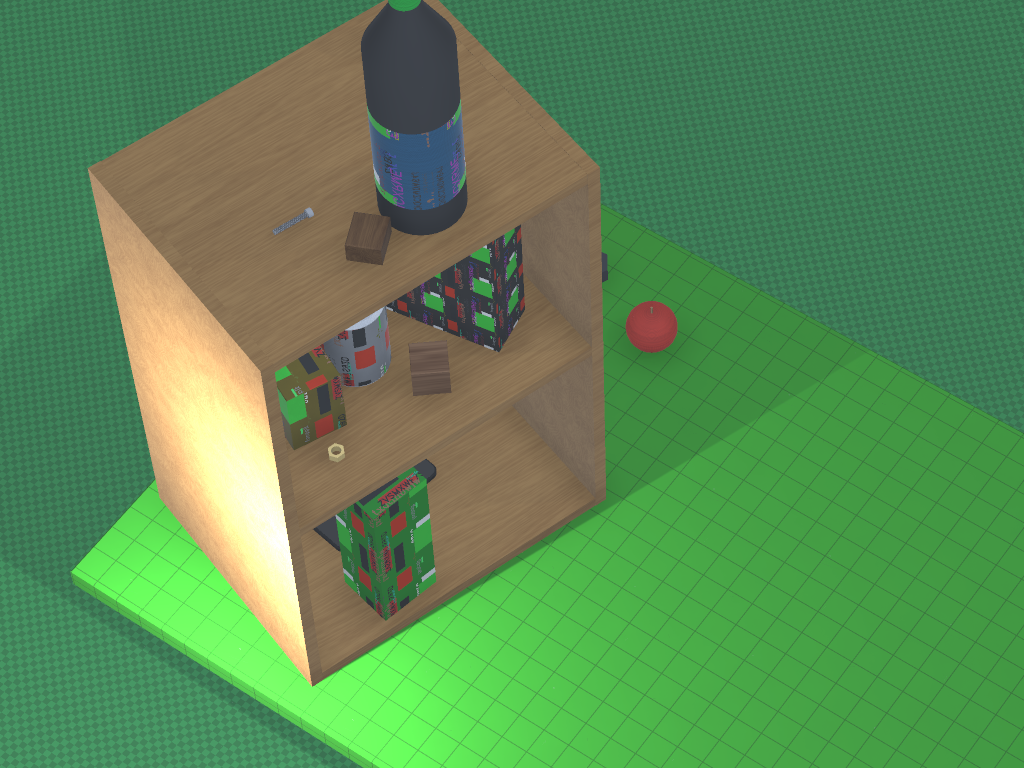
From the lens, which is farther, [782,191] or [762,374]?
[782,191]

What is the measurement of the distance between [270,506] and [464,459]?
44.6cm

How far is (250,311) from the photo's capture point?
324.5 centimetres

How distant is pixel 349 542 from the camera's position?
3659mm

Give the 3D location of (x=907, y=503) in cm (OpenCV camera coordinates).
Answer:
(44.1, 13.3, 380.5)

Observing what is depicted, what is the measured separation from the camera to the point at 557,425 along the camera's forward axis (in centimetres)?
378.5

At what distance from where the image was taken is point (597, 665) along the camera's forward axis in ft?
12.140

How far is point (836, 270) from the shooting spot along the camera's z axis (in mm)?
4878

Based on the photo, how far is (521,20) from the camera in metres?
5.163

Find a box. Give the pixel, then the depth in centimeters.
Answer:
(389,544), 361.4 centimeters

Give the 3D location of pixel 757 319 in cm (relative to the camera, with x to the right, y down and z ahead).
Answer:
(28.5, -7.5, 395.5)

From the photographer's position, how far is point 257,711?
450.0 centimetres

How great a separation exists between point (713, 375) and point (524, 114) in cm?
63.8

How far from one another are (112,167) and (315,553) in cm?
61.1

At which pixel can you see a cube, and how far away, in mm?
(429, 368), 3508 mm

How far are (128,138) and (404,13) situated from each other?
2049 millimetres

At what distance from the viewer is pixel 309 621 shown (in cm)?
359.3

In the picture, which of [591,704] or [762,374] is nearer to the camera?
[591,704]
